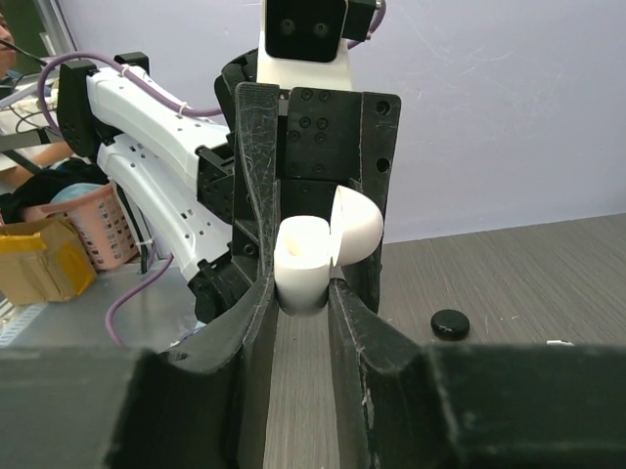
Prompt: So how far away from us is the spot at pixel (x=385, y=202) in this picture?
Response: 193 mm

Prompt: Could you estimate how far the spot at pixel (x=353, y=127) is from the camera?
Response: 209 mm

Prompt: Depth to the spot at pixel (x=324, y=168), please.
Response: 213 mm

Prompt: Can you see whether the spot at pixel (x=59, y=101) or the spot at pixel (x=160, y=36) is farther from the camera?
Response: the spot at pixel (x=160, y=36)

